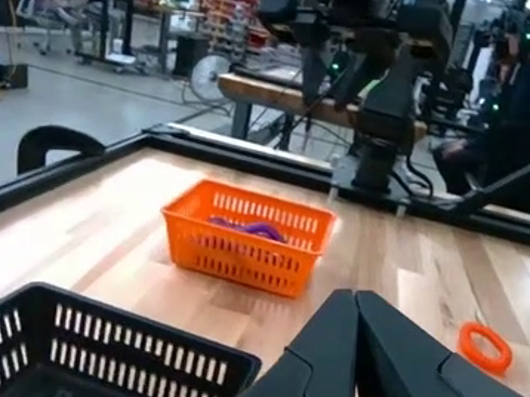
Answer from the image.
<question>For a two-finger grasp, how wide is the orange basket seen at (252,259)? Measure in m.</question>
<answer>0.142 m</answer>
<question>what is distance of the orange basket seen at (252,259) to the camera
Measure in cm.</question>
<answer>43.9 cm</answer>
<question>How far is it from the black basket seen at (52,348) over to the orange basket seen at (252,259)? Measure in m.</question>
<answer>0.180 m</answer>
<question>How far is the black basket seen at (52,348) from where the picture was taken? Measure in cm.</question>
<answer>30.5 cm</answer>
